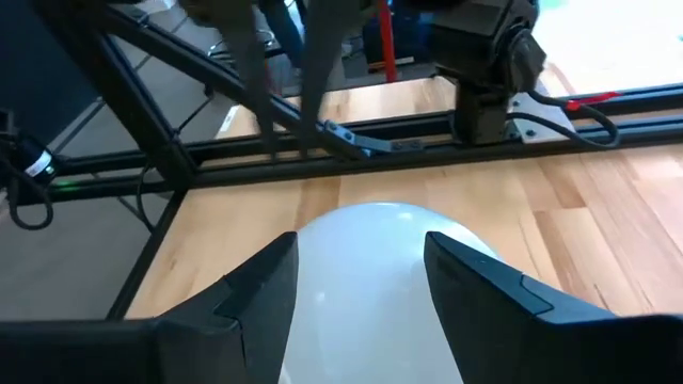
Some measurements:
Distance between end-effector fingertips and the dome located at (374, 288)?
17 millimetres
